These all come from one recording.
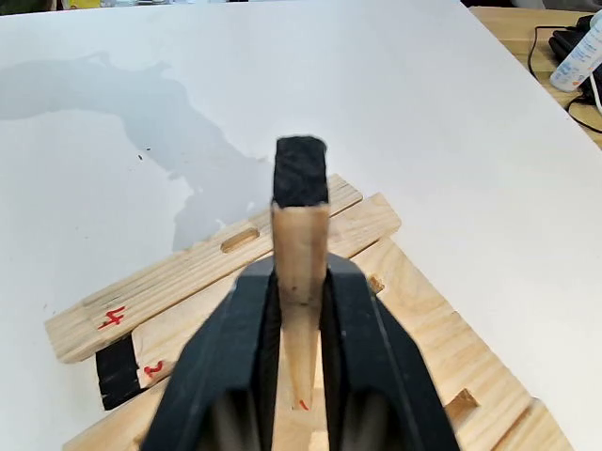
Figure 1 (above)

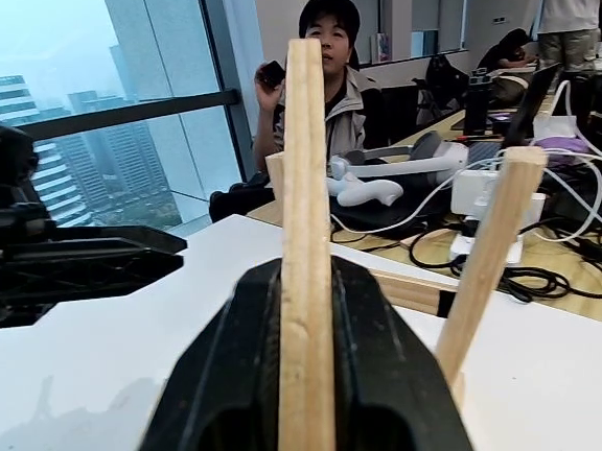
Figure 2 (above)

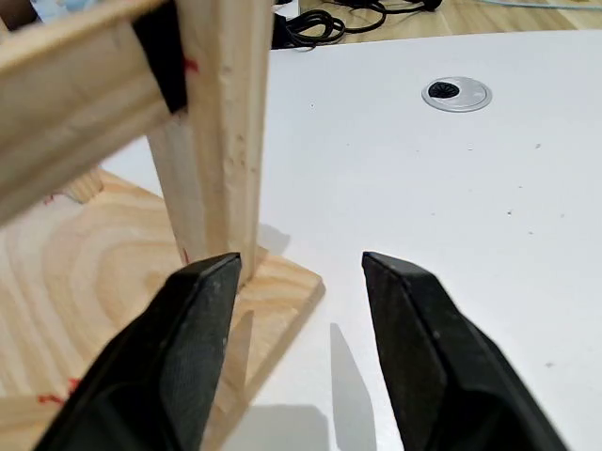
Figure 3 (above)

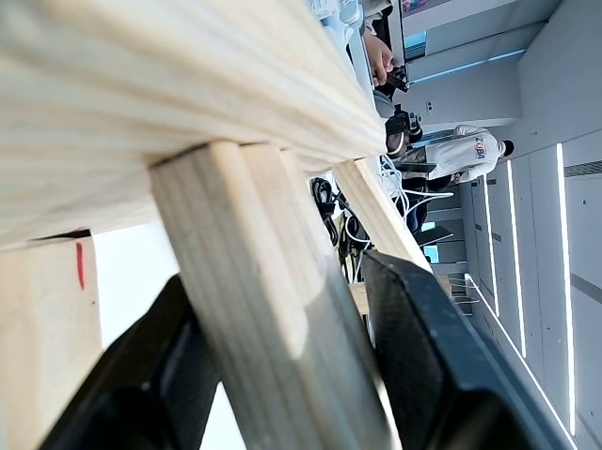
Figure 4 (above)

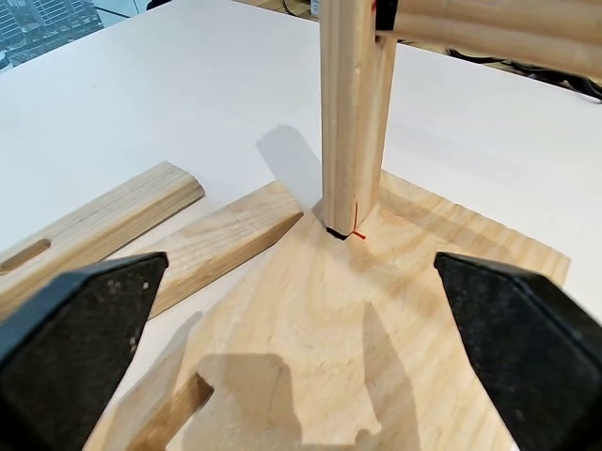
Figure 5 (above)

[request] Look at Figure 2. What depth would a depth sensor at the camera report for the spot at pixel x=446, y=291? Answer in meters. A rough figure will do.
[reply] Approximately 0.23 meters.
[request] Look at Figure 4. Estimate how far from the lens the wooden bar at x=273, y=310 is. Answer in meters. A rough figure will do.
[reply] About 0.06 meters from the camera.
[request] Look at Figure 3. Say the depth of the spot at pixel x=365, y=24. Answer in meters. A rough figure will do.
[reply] Around 0.40 meters.
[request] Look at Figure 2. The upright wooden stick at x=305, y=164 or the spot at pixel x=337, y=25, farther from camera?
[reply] That would be the spot at pixel x=337, y=25.
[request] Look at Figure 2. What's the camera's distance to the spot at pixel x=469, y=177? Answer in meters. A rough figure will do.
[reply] Depth: 0.55 meters.
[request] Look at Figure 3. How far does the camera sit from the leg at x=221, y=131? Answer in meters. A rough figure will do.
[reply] Roughly 0.09 meters from the viewpoint.
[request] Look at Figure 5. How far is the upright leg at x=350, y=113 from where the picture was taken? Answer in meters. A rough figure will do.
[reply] 0.12 meters from the camera.
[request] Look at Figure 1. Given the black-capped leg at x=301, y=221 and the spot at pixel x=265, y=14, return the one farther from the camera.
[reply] The more distant is the spot at pixel x=265, y=14.
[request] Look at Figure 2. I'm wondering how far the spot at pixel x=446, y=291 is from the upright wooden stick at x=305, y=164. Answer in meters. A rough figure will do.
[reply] 0.18 meters or so.
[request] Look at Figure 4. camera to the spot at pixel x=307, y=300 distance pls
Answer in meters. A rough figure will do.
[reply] Roughly 0.06 meters.
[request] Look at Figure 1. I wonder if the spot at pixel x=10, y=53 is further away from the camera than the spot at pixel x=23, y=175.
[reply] Yes
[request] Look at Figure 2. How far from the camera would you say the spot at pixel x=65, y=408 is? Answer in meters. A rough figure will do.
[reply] Roughly 0.33 meters.
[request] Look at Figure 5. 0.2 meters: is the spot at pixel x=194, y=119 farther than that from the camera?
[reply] Yes
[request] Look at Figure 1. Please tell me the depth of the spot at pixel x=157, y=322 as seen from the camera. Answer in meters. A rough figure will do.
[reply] 0.18 meters or so.
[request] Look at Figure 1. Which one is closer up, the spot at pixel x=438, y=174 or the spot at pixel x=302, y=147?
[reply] The spot at pixel x=302, y=147 sits closer.
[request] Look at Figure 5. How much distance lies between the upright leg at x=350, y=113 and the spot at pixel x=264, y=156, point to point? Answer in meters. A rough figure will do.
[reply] About 0.13 meters.
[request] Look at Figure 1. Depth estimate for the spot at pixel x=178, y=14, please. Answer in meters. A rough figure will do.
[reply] Roughly 0.39 meters.
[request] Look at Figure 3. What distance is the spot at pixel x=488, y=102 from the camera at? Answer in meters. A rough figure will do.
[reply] Somewhere near 0.26 meters.
